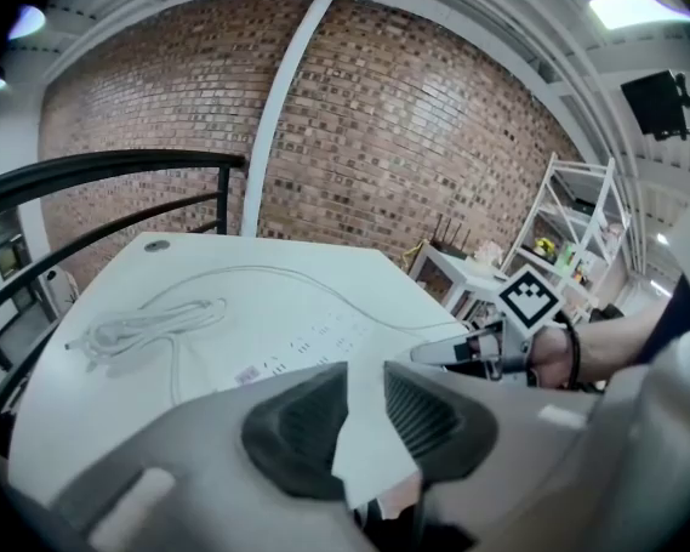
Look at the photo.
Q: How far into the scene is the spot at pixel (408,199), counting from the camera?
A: about 1.143 m
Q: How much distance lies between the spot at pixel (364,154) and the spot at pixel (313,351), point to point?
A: about 1.169 m
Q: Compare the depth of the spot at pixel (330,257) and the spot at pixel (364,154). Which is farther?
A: the spot at pixel (364,154)
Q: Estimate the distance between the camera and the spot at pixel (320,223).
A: about 1.228 m
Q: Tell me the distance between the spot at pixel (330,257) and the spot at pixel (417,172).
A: about 0.967 m
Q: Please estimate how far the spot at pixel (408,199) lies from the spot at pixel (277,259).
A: about 1.035 m
